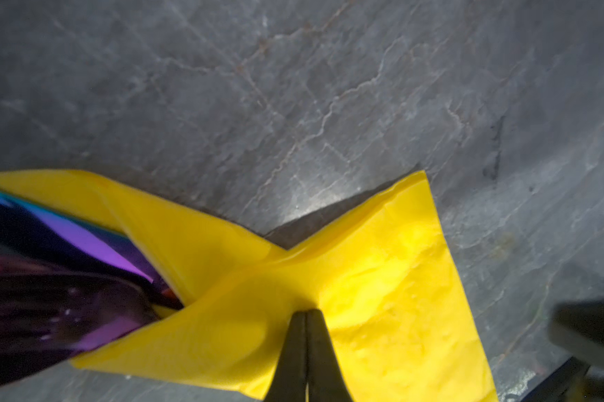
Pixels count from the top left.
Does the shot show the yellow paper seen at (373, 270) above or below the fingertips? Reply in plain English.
The yellow paper seen at (373, 270) appears above the fingertips in the shot.
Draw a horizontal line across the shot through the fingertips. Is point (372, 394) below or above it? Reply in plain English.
Point (372, 394) appears below the fingertips in the shot.
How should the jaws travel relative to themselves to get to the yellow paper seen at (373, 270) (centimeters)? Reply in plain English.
The TCP reaches the yellow paper seen at (373, 270) after a tool-frame translation of 3.1 cm right, 1.5 cm up and 1.4 cm forward.
